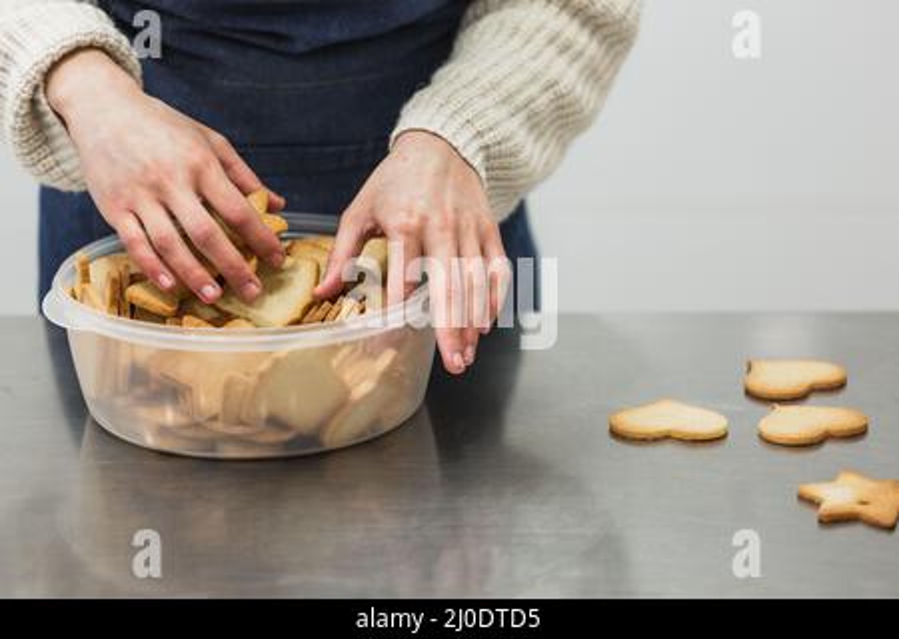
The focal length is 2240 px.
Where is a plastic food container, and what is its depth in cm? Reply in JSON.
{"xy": [248, 374], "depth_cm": 132.5}
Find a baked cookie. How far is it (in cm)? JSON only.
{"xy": [668, 422], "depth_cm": 140.9}
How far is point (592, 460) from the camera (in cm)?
138.1
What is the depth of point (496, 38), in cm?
158.5
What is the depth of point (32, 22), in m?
1.443
